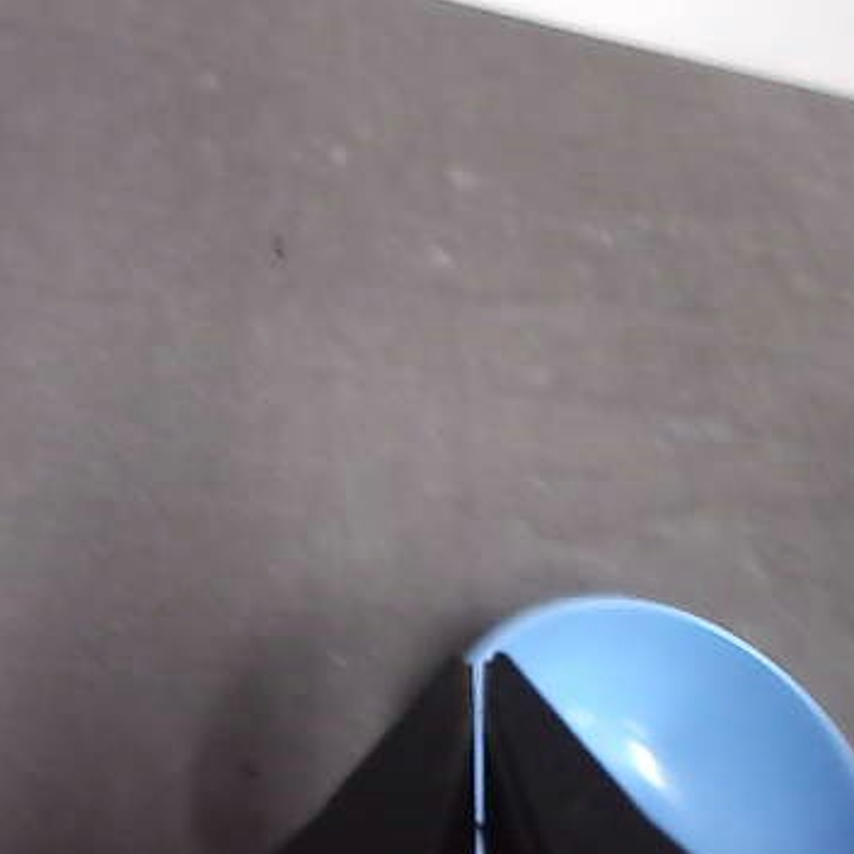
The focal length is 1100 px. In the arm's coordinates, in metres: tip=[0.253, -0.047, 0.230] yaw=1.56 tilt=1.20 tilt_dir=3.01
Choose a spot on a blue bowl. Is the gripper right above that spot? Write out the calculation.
Blue bowl: at (729, 789)
Where the gripper would land: below the picture
Offset right in the picture ≈ 0.138 m
Offset up in the picture ≈ 0.107 m
Picture right, in the arm's axes = (cos(yaw), sin(yaw)) = (cos(1.56), sin(1.56)) = (0.011, 1.000)
Picture up, in the arm's axes = (-sin(yaw), cos(yaw)) = (-1.000, 0.011)
Move = offset right * picture right + offset up * picture up = 0.138 * (0.011, 1.000) + 0.107 * (-1.000, 0.011) = (-0.105, 0.139) m
Target = tip + move = (0.253, -0.047) + (-0.105, 0.139) = (0.148, 0.092) m
Length of the move = sqrt((-0.105)^2 + 0.139^2) = 0.174 m
Lined up (within 0.02 m)? 0.174 >= 0.02, so no
